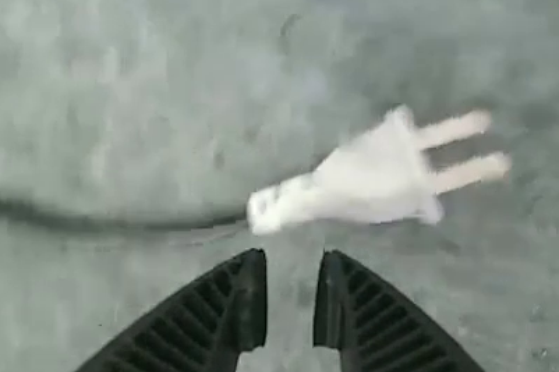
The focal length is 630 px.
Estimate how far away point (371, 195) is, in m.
0.14
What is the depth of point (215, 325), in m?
0.11
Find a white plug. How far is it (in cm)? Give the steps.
Position in the image: (378, 177)
Edge pixels: (374, 127), (380, 222)
Size in pixels = √((380 - 374)² + (222 - 127)²) = 95 px
Actual size ≈ 2.3 cm
Depth = focal length × actual size / size in pixels = 630 × 2.3 / 95 = 15.3 cm
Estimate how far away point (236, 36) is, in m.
0.13
